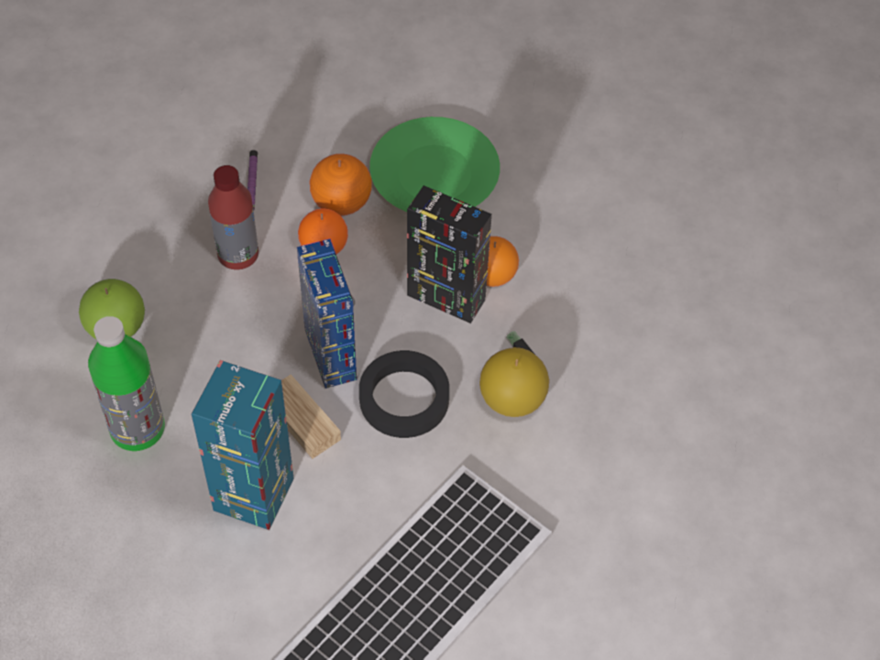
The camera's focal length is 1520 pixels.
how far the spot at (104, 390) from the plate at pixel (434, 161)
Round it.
Around 2ft
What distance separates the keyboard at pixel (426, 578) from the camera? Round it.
Around 5ft
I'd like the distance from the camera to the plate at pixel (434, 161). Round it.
Around 7ft
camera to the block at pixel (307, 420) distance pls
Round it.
Around 6ft
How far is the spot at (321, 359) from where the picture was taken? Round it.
Around 6ft
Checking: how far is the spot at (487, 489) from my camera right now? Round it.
Around 6ft
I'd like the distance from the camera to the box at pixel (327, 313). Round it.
Around 6ft
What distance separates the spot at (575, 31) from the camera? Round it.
Around 7ft
